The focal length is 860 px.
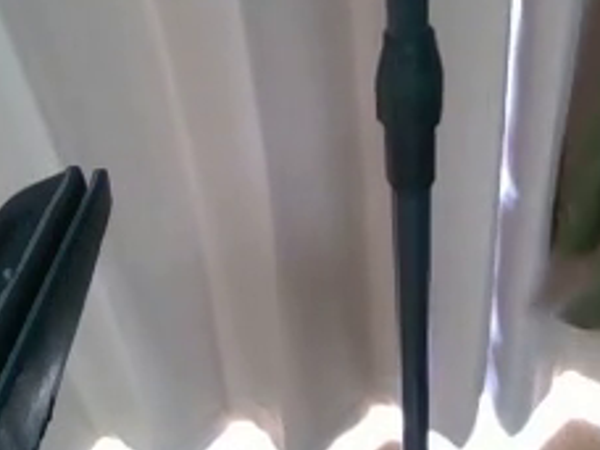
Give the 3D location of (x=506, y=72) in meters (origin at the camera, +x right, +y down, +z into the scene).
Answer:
(0.173, -0.130, 0.717)

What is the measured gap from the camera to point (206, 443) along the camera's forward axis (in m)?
1.173

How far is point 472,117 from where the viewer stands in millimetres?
760

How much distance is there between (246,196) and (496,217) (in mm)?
246

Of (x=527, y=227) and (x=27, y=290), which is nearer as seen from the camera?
(x=27, y=290)

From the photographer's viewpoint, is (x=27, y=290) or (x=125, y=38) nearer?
(x=27, y=290)

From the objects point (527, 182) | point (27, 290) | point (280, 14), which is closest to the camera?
point (27, 290)

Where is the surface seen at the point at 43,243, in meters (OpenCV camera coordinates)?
(-0.041, 0.003, 0.141)

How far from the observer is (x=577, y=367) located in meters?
1.122

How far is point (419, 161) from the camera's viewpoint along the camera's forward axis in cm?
44.3

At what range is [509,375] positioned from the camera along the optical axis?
1061 mm

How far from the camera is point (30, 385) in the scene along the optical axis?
0.132 meters

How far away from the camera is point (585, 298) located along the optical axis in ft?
2.852

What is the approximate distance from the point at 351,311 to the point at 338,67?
1.128 ft

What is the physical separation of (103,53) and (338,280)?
37.7cm

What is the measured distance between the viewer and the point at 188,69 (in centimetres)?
72.5

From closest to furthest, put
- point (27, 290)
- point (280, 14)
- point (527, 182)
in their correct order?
1. point (27, 290)
2. point (280, 14)
3. point (527, 182)

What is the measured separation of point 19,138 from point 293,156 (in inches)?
9.26

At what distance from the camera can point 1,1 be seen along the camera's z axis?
2.067ft

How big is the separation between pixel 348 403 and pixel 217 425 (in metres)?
0.179

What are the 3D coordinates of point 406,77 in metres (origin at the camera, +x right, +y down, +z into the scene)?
(0.050, -0.070, 0.404)

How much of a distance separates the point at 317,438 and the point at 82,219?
102.7 cm

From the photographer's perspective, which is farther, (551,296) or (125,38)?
(551,296)
